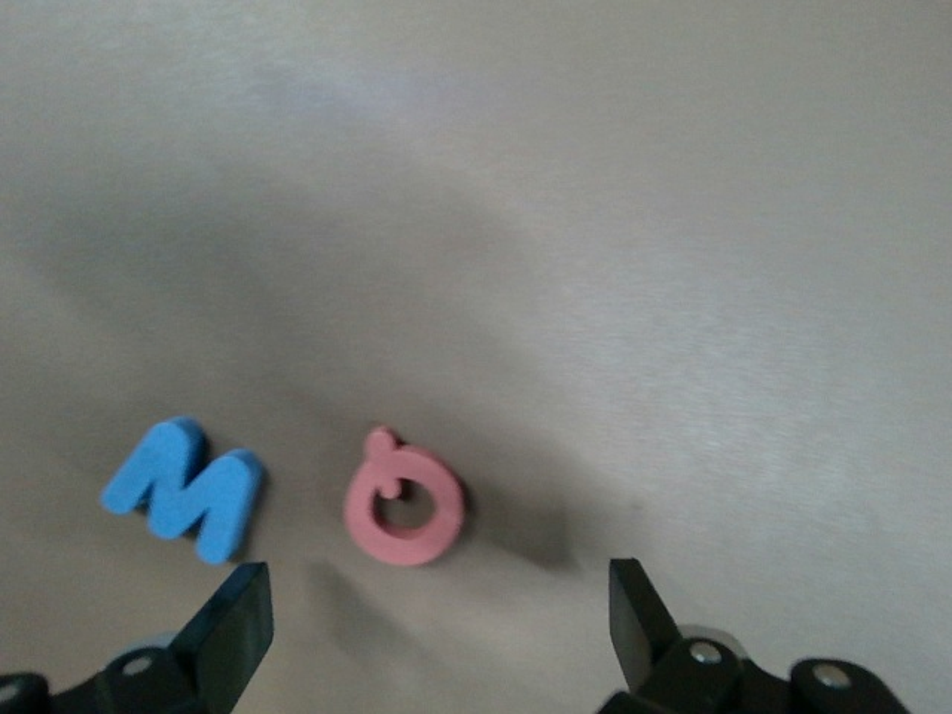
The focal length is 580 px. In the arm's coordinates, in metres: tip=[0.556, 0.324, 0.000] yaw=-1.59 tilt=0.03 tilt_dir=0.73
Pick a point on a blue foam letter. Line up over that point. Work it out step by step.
Blue foam letter: pixel (159, 476)
Spot straight below the gripper: (442, 561)
Gap right in the picture ~ -0.078 m
Gap up in the picture ~ 0.029 m
Picture right, in the arm's axes = (cos(yaw), sin(yaw)) = (cos(-1.59), sin(-1.59)) = (-0.019, -1.000)
Picture up, in the arm's axes = (-sin(yaw), cos(yaw)) = (1.000, -0.019)
Move = gap right * picture right + gap up * picture up = -0.078 * (-0.019, -1.000) + 0.029 * (1.000, -0.019) = (0.030, 0.077) m
Target = tip + move = (0.556, 0.324) + (0.030, 0.077) = (0.586, 0.401) m
Length of the move = sqrt(0.030**2 + 0.077**2) = 0.083 m
Lined up to begin with (within 0.02 m)? 0.083 >= 0.02, so no
